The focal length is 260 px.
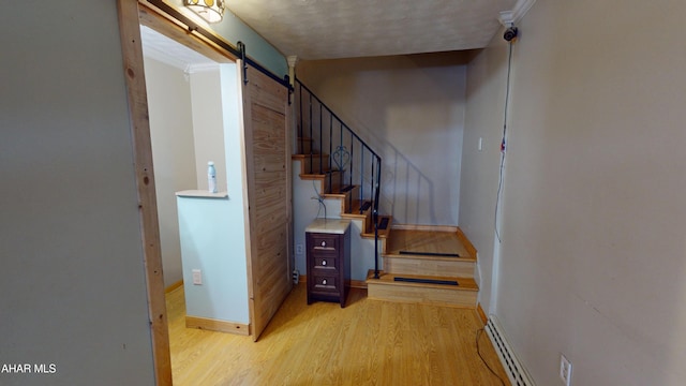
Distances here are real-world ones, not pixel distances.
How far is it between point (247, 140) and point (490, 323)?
2292mm

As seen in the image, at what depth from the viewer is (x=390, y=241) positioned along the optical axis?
10.6ft

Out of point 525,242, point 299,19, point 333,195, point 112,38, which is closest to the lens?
point 112,38

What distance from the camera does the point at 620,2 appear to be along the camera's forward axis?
0.91 metres

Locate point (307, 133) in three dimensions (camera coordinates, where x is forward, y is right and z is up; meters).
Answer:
(3.86, -0.52, 0.87)

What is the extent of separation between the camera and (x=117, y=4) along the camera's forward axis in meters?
0.98

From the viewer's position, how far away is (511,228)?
70.0 inches

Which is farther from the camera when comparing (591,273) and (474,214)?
(474,214)

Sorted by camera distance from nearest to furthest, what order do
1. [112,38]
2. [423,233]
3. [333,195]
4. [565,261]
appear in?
[112,38] < [565,261] < [333,195] < [423,233]

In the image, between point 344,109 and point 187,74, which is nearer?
point 187,74

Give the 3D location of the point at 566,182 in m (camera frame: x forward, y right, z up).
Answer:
(1.19, 1.01, 0.05)

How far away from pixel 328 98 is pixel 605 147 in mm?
3250

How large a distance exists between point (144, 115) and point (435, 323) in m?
2.45

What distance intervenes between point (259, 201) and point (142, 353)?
3.86 ft

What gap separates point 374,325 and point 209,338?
1.31m

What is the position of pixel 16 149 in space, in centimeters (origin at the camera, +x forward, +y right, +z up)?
(71, -88, 12)

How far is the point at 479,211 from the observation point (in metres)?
2.56

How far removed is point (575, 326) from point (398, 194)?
2.73 m

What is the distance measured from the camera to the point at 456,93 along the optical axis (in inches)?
136

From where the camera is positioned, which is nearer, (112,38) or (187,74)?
(112,38)

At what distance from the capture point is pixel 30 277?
0.75 meters

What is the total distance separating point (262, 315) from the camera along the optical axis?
2.12m

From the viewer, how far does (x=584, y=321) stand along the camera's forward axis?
105cm
